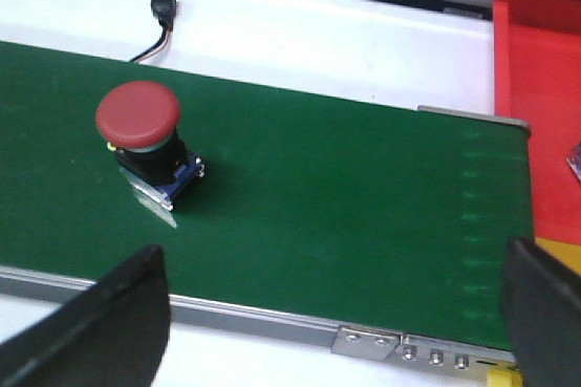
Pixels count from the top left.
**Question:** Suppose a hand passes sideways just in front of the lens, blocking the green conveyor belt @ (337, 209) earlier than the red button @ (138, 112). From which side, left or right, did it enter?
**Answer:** Right.

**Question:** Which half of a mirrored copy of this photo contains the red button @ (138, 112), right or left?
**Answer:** Right.

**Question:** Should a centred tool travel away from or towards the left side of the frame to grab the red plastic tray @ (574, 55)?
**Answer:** Away from.

